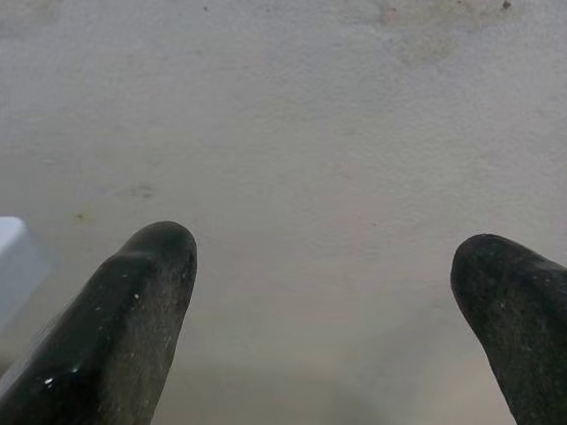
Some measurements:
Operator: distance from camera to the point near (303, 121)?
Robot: 316mm
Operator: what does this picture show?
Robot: two dark gripper fingers in front of a pale, slightly stained surface, with part of something white at the left edge.
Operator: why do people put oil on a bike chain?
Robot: it cuts down friction and helps keep the chain from rusting.
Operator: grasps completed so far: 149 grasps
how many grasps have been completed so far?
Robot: 149 grasps have been completed so far.
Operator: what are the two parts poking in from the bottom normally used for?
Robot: grasping and holding things
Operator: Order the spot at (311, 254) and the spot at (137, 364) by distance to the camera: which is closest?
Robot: The spot at (137, 364)
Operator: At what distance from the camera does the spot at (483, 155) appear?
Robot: 317mm
